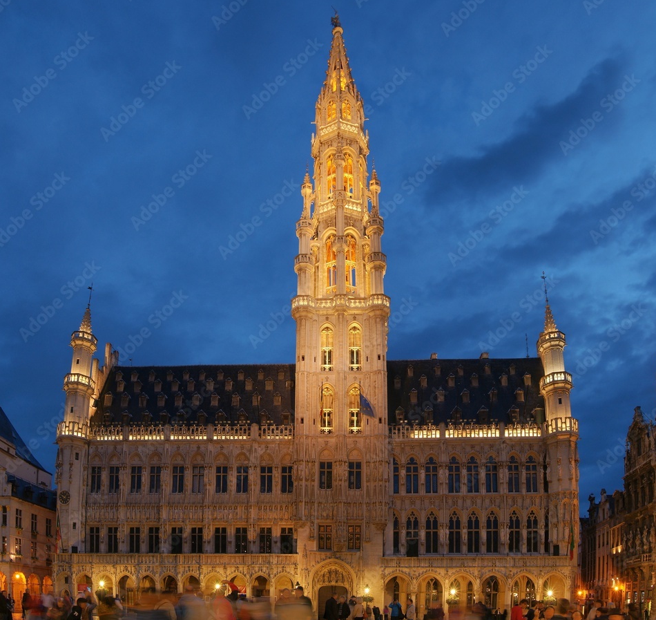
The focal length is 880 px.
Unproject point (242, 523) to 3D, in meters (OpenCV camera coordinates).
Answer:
(-7.01, 17.40, 71.58)

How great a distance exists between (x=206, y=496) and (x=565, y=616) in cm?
5935

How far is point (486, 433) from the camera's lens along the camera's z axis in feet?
236

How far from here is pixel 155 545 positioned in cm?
7221

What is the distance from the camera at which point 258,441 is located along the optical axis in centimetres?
7267

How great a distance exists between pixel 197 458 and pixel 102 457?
8029 mm

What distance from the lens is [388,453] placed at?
232ft

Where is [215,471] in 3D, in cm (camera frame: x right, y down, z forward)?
(-932, 1338, 7295)

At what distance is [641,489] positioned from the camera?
7492 cm

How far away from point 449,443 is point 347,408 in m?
8.73

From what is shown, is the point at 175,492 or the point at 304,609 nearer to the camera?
the point at 304,609

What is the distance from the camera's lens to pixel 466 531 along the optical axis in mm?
69938

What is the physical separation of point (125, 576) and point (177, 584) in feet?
13.6

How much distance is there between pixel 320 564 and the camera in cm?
6811

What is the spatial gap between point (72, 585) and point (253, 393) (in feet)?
70.3

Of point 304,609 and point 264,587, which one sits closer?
point 304,609

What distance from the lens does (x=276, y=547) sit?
70712mm

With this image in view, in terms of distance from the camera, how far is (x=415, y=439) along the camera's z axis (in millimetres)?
71879

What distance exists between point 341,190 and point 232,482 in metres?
27.7

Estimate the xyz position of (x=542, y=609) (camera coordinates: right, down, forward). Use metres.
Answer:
(7.08, 9.89, 29.02)
